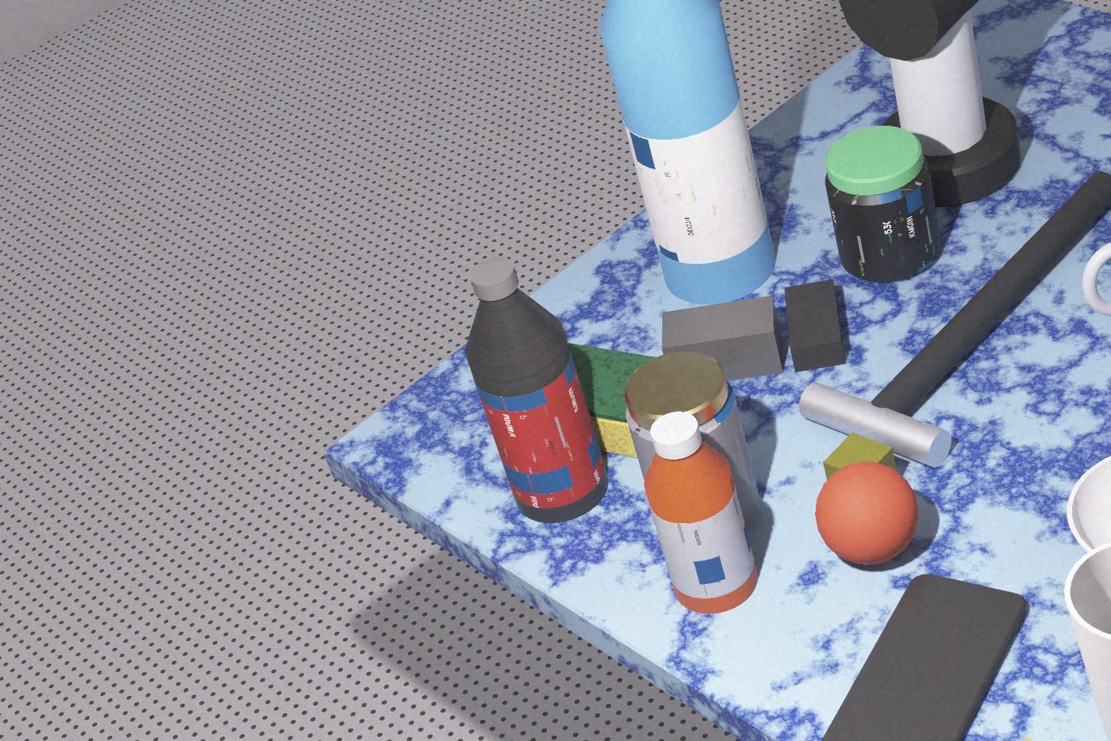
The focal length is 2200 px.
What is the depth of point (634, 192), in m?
3.09
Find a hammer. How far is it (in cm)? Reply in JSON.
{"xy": [954, 341], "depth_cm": 155.6}
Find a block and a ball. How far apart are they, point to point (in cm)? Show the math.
Block: at (814, 325), depth ~ 160.7 cm
Ball: at (866, 513), depth ~ 139.9 cm
Gap across the image ~ 12.4 cm
Depth gap = 160.7 - 139.9 = 20.8 cm
Distance = sqrt(gap across the image**2 + depth gap**2) = sqrt(12.4**2 + 20.8**2) = 24.2 cm
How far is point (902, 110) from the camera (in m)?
1.70
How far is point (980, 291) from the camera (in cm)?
159.0
